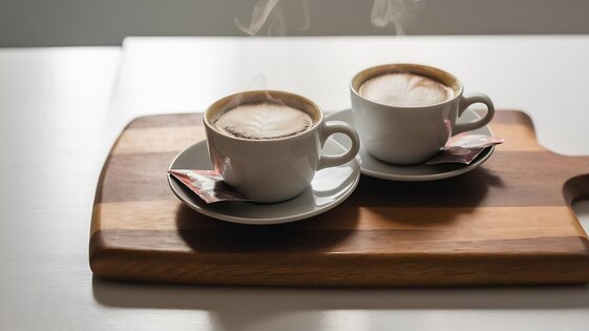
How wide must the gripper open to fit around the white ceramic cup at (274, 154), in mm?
84 millimetres

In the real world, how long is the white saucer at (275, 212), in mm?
140 millimetres

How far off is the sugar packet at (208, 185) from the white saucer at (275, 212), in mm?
58 millimetres

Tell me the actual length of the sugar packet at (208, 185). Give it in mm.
64 millimetres

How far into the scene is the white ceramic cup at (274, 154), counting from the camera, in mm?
916 millimetres

